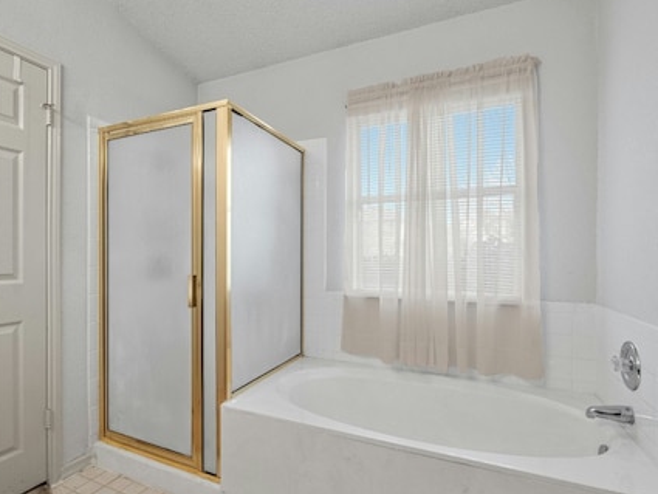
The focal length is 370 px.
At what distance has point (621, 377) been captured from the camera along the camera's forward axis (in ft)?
5.36

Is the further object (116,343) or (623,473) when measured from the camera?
(116,343)

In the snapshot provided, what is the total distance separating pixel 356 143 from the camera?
7.39 ft

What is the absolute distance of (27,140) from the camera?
152 centimetres

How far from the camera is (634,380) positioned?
4.94ft

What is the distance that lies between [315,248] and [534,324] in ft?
3.98

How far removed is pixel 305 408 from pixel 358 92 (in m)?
1.81

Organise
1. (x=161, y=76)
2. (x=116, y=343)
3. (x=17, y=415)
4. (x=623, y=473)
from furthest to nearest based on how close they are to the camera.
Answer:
(x=161, y=76)
(x=116, y=343)
(x=17, y=415)
(x=623, y=473)

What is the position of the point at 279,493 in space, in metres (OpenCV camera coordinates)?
(-0.21, 0.99, 1.44)

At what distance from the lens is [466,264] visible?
80.8 inches

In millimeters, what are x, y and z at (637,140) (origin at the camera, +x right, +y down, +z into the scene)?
(1074, -378, 1531)

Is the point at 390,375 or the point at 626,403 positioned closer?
the point at 626,403

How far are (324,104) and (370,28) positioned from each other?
47 cm

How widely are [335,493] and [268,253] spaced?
3.68 feet

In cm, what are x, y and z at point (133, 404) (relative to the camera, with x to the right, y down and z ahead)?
(-102, 82, 175)

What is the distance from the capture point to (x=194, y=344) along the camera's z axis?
1630 mm

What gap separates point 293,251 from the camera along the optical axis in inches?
89.3

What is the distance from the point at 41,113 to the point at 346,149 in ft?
5.29

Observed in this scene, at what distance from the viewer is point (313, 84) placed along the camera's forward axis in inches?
95.0

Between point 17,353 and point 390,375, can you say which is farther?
point 390,375

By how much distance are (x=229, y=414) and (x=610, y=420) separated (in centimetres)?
147

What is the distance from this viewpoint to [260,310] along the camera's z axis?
1890 millimetres

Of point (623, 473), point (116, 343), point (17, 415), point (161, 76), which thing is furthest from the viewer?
point (161, 76)
